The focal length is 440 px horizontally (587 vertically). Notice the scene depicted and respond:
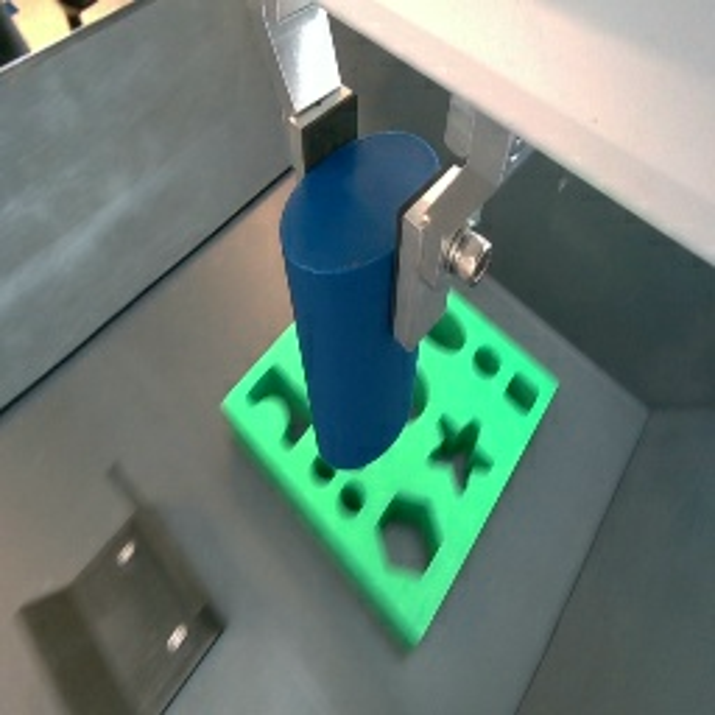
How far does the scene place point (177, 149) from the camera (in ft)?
1.736

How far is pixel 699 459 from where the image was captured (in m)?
0.394

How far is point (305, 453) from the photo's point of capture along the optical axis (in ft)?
1.266

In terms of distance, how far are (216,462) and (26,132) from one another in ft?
1.066

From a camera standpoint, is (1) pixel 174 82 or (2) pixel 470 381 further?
(1) pixel 174 82

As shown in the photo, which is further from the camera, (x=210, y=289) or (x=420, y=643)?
(x=210, y=289)

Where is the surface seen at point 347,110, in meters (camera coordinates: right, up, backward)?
(-0.001, 0.059, -0.139)

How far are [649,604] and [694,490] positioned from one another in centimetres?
9.5

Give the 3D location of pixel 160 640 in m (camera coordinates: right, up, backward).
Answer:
(-0.157, -0.177, -0.360)

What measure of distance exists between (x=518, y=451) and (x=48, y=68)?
0.556 m

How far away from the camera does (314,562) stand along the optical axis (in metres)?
0.396

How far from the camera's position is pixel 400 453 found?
1.274ft

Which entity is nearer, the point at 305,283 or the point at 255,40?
the point at 305,283

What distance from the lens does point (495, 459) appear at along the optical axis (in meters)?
0.388

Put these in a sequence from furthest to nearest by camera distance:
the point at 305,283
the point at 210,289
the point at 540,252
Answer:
the point at 210,289, the point at 540,252, the point at 305,283

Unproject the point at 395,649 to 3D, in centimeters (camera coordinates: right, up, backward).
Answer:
(3.9, -18.7, -36.9)

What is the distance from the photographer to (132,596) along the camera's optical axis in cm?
37.3

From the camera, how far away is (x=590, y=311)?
0.473 metres

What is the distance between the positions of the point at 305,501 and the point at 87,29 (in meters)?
0.451

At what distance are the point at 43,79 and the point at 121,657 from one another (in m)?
0.437

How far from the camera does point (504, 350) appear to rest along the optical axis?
1.434 ft

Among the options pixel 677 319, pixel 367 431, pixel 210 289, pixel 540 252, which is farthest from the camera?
pixel 210 289

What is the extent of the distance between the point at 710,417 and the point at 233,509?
0.463 m
